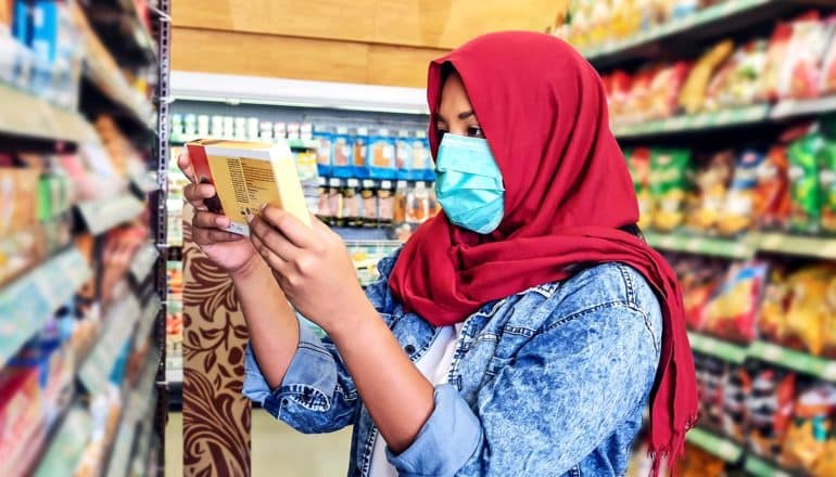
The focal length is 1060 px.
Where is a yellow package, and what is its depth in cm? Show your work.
Location: (704, 76)
Edges: (684, 108), (725, 40)
Size in pixels = √((725 - 684)² + (108 - 40)²) = 79 px
Real size ≈ 20.3 cm
Depth = focal length · real size / size in pixels = 1060 · 20.3 / 79 = 272.4 cm
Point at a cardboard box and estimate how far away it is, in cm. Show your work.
Location: (249, 179)
Edges: (189, 155), (306, 205)
Size in pixels = √((306 - 189)² + (205 - 155)²) = 127 px
Real size ≈ 16.4 cm
Depth = focal length · real size / size in pixels = 1060 · 16.4 / 127 = 136.9 cm
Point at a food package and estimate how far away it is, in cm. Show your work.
Location: (805, 183)
Edges: (803, 231), (807, 134)
Size in pixels = √((807 - 803)² + (231 - 134)²) = 97 px
Real size ≈ 21.5 cm
Depth = focal length · real size / size in pixels = 1060 · 21.5 / 97 = 234.9 cm
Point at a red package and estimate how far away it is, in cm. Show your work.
Location: (805, 59)
Edges: (793, 97), (817, 20)
Size in pixels = √((817 - 793)² + (97 - 20)²) = 81 px
Real size ≈ 17.9 cm
Depth = focal length · real size / size in pixels = 1060 · 17.9 / 81 = 234.2 cm
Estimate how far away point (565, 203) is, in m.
1.72
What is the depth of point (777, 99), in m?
2.41
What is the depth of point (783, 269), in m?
2.54
